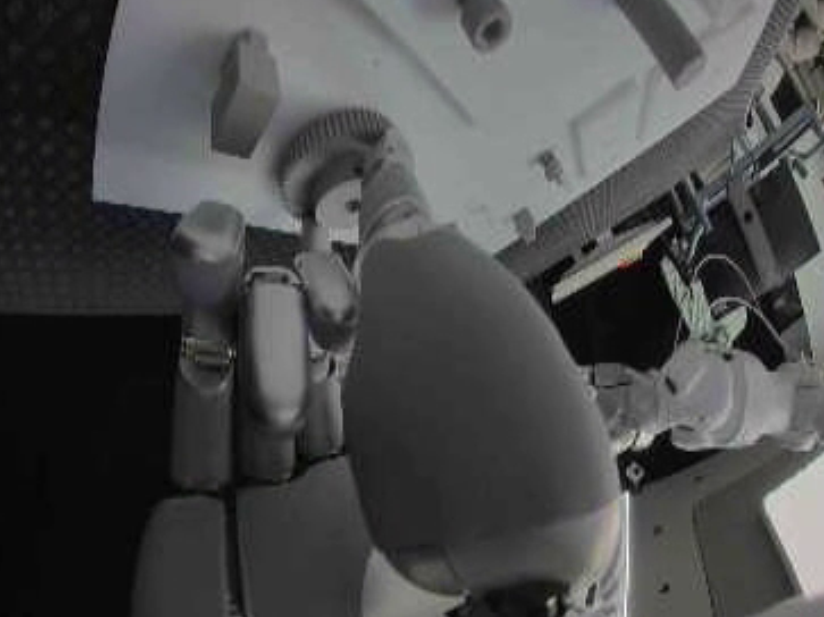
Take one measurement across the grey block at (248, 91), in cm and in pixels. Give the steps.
Actual size ~ 3.1 cm
Edge pixels: (233, 154), (262, 35)
Size in pixels = sqrt((262 - 233)**2 + (154 - 35)**2) = 122 px
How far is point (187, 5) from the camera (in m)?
0.06
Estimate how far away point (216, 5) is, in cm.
6.4
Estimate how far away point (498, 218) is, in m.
0.28
